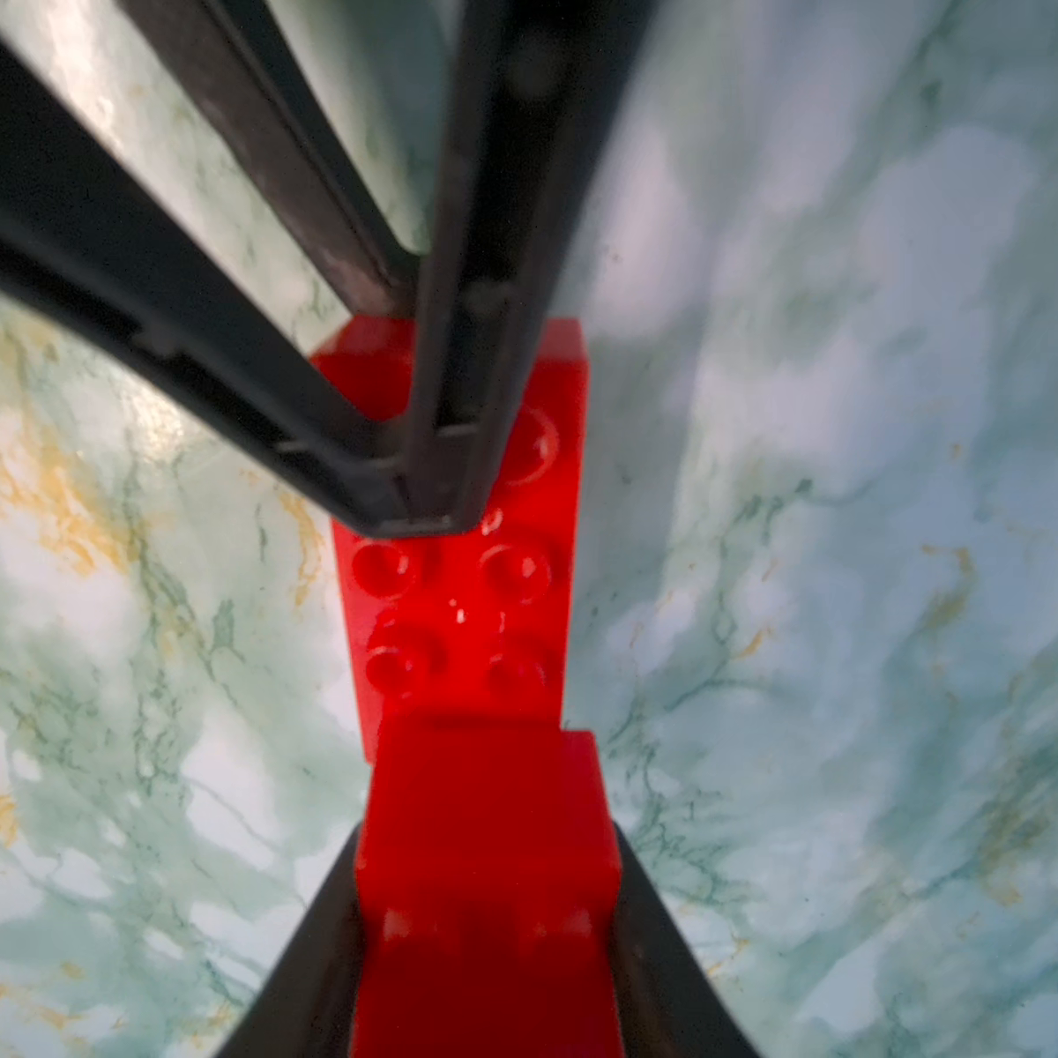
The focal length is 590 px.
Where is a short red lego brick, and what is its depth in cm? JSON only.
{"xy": [489, 861], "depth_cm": 7.0}
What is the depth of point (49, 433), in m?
0.109
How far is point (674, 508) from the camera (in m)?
0.119
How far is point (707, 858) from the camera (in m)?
0.169
